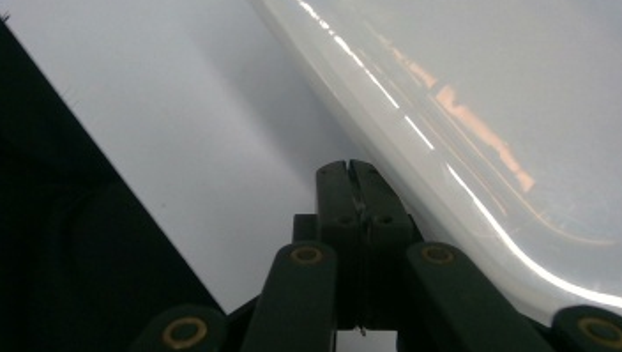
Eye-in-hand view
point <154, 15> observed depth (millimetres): 161
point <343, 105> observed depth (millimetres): 146
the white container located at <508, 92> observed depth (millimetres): 140
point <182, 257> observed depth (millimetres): 157
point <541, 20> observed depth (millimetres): 139
